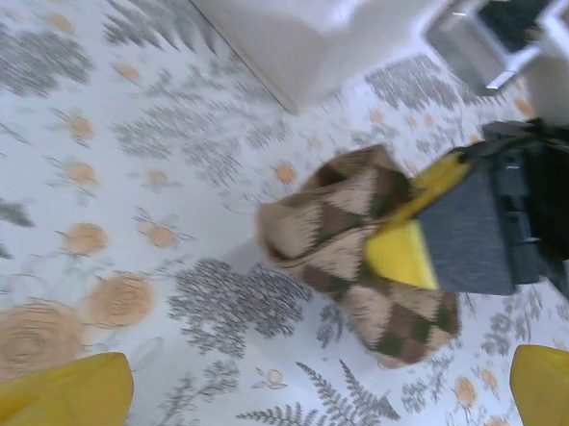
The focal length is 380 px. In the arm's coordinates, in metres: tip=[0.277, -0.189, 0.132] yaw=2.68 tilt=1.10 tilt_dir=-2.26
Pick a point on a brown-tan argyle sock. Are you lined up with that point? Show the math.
Brown-tan argyle sock: pixel (313, 233)
Where the gripper would land, going straight down: (221, 424)
Offset right in the picture ~ 0.014 m
Offset up in the picture ~ 0.066 m
Picture right, in the arm's axes = (cos(yaw), sin(yaw)) = (cos(2.68), sin(2.68)) = (-0.895, 0.445)
Picture up, in the arm's axes = (-sin(yaw), cos(yaw)) = (-0.445, -0.895)
Move = offset right * picture right + offset up * picture up = 0.014 * (-0.895, 0.445) + 0.066 * (-0.445, -0.895) = (-0.042, -0.053) m
Goal = tip + move = (0.277, -0.189) + (-0.042, -0.053) = (0.235, -0.242) m
Distance to move = sqrt((-0.042)**2 + (-0.053)**2) = 0.068 m
Lined up (within 0.02 m)? 0.068 >= 0.02, so no
